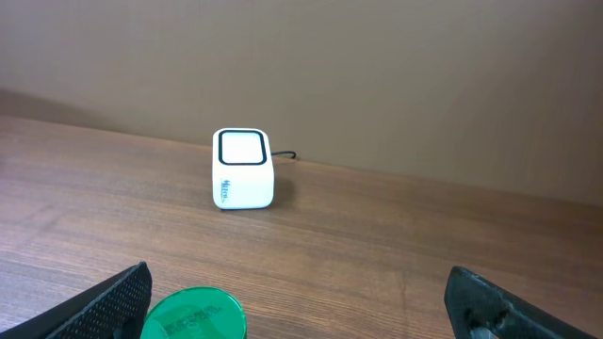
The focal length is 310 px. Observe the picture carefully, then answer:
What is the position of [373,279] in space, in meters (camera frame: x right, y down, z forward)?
(0.087, 0.128, 0.354)

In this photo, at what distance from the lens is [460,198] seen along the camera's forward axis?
0.55 metres

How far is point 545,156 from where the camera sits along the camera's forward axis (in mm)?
554

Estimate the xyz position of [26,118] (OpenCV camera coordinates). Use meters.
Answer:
(-0.648, -0.120, 0.722)

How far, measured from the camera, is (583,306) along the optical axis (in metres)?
0.34

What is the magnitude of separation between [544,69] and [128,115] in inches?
31.62

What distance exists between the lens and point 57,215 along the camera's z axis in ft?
1.33

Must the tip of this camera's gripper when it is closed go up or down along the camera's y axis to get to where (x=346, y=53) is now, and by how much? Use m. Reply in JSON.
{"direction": "up", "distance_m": 0.240}

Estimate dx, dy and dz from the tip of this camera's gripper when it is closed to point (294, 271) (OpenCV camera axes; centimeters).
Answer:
(-0.5, 8.5, 25.9)

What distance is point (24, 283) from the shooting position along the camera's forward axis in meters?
0.30

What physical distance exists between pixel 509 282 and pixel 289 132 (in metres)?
0.43

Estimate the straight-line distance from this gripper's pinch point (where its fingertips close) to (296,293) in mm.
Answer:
250

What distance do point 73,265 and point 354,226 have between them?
0.35 meters

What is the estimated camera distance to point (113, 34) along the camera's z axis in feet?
1.98

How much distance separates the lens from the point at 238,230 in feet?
1.36

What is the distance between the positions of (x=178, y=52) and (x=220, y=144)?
0.825 feet

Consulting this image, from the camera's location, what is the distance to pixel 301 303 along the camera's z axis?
31.3cm

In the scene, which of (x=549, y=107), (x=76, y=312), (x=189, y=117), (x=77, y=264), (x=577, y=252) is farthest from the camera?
(x=189, y=117)

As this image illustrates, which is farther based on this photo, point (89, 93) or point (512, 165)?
point (89, 93)

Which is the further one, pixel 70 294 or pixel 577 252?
pixel 577 252

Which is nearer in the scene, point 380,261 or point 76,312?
point 76,312

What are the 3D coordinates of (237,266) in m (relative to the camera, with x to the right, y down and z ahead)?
(-0.070, 0.114, 0.352)

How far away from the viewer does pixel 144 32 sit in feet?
1.94

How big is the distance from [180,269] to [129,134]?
1.547 ft

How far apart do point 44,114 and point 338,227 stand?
745 millimetres

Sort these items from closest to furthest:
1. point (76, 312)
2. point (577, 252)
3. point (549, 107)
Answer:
point (76, 312), point (577, 252), point (549, 107)

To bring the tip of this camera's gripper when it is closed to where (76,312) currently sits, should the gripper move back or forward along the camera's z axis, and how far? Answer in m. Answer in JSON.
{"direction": "back", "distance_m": 0.030}
